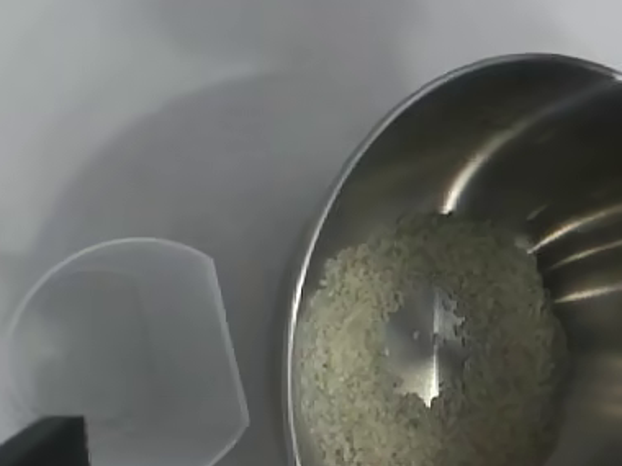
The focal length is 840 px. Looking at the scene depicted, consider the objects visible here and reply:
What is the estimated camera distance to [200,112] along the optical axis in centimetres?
34.5

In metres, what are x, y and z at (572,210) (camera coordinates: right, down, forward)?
(0.109, -0.010, 0.347)

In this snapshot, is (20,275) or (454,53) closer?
(20,275)

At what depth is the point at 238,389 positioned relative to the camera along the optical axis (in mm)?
339

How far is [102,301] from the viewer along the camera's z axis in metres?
0.321

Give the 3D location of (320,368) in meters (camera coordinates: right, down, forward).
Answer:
(0.004, 0.055, 0.340)

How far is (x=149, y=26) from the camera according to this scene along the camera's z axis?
0.340 meters

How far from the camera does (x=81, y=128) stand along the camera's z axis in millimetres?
325

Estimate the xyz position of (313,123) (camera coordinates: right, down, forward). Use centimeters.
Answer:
(0.1, -4.7, 36.5)

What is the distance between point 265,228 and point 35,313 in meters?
0.094

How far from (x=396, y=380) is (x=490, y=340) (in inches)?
1.79

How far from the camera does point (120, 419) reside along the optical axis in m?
0.318

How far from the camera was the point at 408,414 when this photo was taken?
352 mm

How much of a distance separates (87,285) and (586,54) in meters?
0.273

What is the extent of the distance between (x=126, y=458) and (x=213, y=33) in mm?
170

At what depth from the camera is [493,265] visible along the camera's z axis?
0.363 meters

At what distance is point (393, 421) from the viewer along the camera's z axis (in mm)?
350

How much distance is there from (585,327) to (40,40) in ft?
0.808

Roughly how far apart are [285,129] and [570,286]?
0.140 metres
